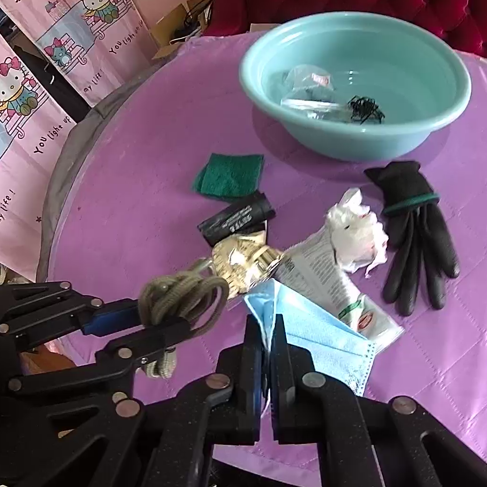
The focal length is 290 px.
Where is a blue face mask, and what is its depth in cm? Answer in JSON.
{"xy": [341, 353], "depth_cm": 16.5}
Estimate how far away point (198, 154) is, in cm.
37.9
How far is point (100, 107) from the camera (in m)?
0.462
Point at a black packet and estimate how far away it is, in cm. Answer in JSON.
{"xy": [254, 208], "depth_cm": 30.2}
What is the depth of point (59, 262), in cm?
36.8
